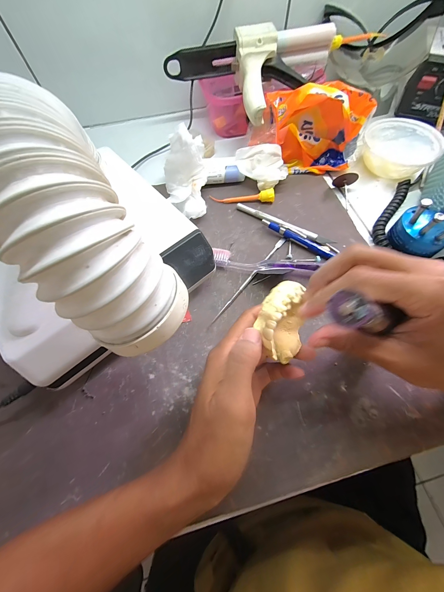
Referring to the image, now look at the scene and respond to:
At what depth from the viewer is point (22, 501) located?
0.196 meters

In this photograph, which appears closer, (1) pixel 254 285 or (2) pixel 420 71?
(1) pixel 254 285

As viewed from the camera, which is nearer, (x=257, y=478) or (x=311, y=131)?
(x=257, y=478)

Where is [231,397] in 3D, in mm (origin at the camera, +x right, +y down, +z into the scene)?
(6, 62, 141)

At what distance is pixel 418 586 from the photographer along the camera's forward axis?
0.726 feet

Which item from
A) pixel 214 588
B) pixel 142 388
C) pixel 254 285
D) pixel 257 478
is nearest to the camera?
pixel 257 478

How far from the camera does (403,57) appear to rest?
424 millimetres

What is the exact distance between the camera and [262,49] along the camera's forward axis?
326 mm

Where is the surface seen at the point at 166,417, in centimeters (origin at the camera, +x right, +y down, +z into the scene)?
(-5.3, 11.4, 21.8)

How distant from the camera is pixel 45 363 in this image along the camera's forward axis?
18.9cm

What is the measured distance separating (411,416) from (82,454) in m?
0.300

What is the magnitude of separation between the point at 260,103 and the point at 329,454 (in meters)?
0.403

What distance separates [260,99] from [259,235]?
6.97 inches

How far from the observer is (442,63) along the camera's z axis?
1.132 ft

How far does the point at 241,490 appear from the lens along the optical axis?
0.639 feet

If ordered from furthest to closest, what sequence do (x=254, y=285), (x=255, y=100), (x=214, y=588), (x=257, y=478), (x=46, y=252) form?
(x=214, y=588)
(x=255, y=100)
(x=254, y=285)
(x=257, y=478)
(x=46, y=252)

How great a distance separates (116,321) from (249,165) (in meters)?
0.312

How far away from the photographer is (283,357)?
0.188 meters

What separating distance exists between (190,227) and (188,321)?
10.0cm

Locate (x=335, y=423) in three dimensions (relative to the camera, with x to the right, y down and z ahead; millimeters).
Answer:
(104, 116, 212)

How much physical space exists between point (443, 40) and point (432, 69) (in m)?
0.068

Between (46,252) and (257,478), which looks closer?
(46,252)

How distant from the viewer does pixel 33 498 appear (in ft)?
0.645
